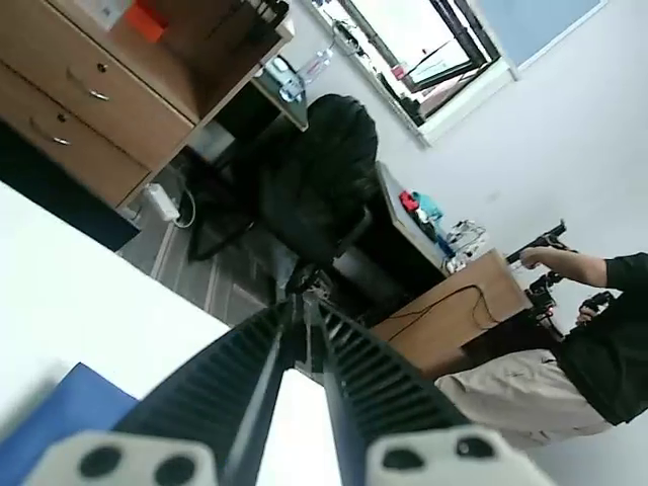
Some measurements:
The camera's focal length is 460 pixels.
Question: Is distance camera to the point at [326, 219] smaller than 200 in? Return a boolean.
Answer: True

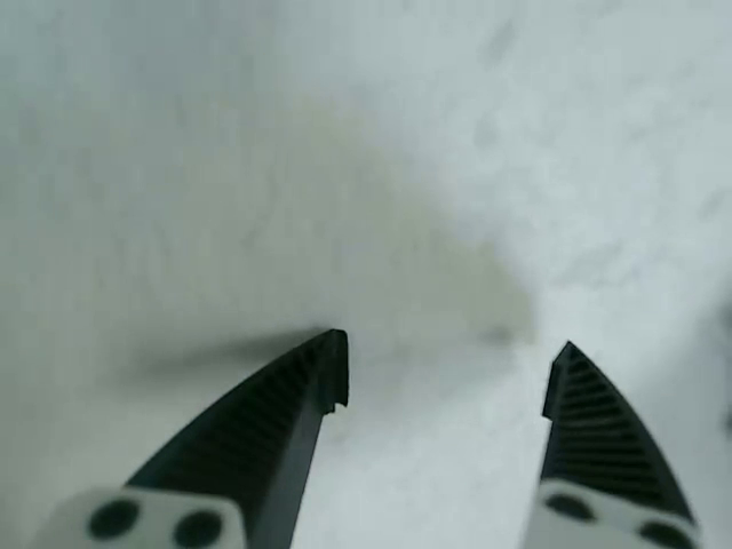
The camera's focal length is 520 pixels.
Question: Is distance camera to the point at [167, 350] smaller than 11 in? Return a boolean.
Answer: True

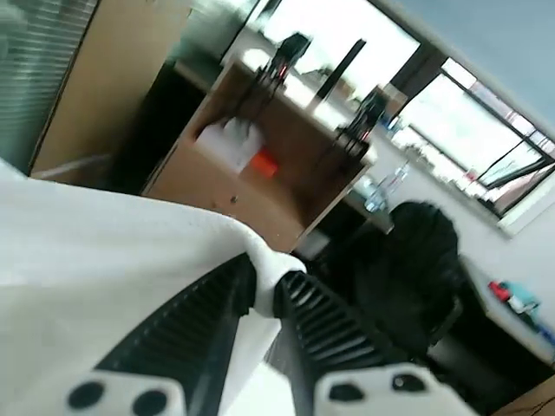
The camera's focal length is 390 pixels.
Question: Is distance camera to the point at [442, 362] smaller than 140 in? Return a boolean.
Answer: True

